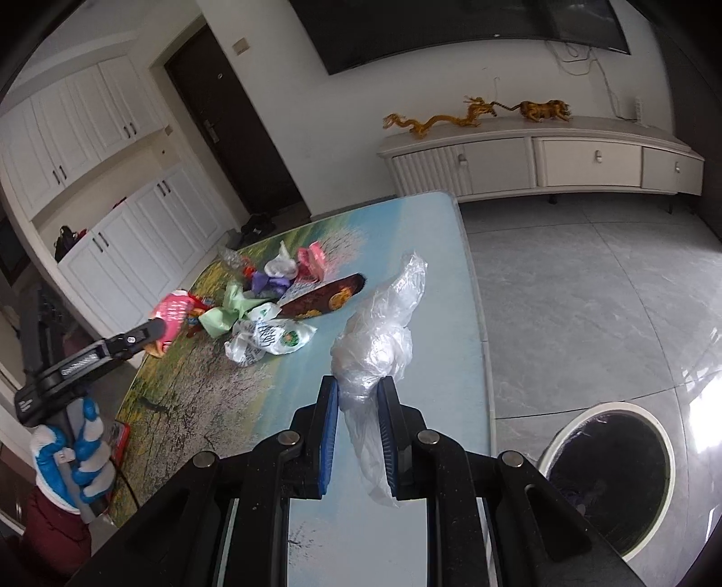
Q1. Tell me the distance from the viewpoint to the green paper at 226,312. In millimeters, please.
A1. 343

Q2. Tell me the distance from the viewpoint to the purple wrapper at 271,282. In millimeters, please.
A2. 343

Q3. Tell me the distance from the viewpoint to the surface at 121,253. In millimeters, please.
A3. 1369

Q4. Tell me the distance from the viewpoint to the surface at 494,470. In millimeters, please.
A4. 65

Q5. Tell me the distance from the viewpoint to the white printed bag at 271,339. In millimeters, please.
A5. 265

Q6. Tell me the distance from the viewpoint to the dark brown wrapper at 325,300. In millimeters, please.
A6. 292

Q7. Tell me: the table at 429,235 or the white sideboard at 542,158, which is nearer the camera?
A7. table

Q8. What's the distance between the dark brown wrapper at 325,300 and the purple wrapper at 271,282? In millimeters, please.
A8. 96

